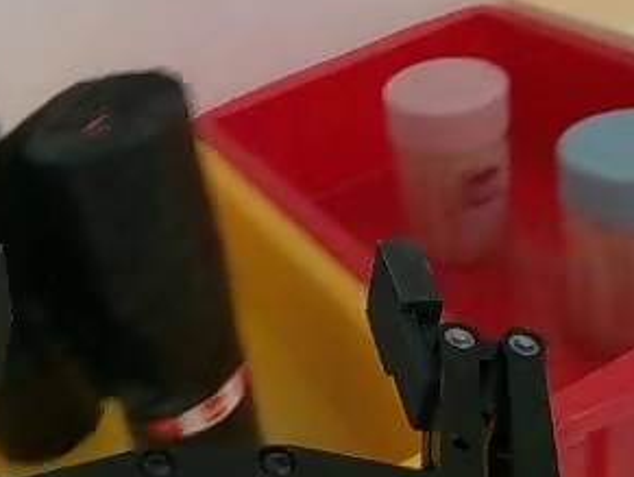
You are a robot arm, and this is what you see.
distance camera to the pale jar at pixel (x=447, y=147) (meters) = 0.397
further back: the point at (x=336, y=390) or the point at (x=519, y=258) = point at (x=519, y=258)
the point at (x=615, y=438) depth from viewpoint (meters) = 0.297
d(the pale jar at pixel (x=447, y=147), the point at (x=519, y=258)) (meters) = 0.079
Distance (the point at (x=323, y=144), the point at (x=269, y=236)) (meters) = 0.137
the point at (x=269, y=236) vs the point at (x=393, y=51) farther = point at (x=393, y=51)
